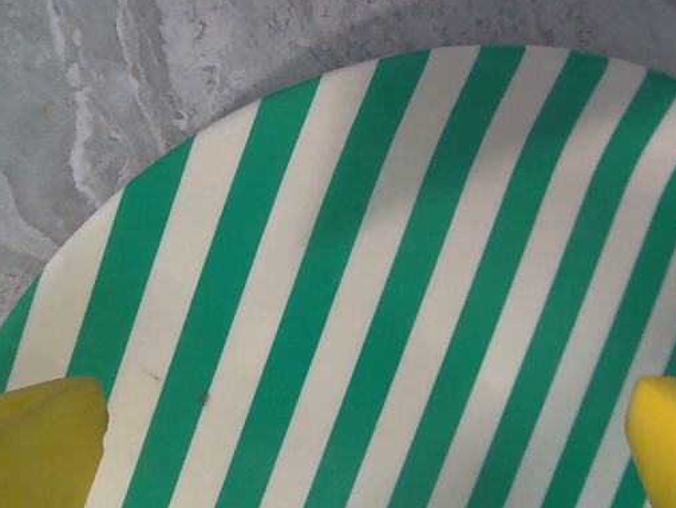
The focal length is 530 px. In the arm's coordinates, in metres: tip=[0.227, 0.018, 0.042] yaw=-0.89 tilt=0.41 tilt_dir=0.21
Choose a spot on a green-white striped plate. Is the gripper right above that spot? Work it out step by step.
Green-white striped plate: at (380, 306)
Spot straight below the gripper: (344, 356)
Offset right in the picture ≈ 0.008 m
Offset up in the picture ≈ 0.012 m
Picture right, in the arm's axes = (cos(yaw), sin(yaw)) = (cos(-0.89), sin(-0.89)) = (0.629, -0.777)
Picture up, in the arm's axes = (-sin(yaw), cos(yaw)) = (0.777, 0.629)
Move = offset right × picture right + offset up × picture up = 0.008 × (0.629, -0.777) + 0.012 × (0.777, 0.629) = (0.014, 0.001) m
Target = tip + move = (0.227, 0.018) + (0.014, 0.001) = (0.241, 0.019) m
Length of the move = √(0.014² + 0.001²) = 0.014 m
Lined up (within 0.02 m)? 0.014 < 0.02, so yes
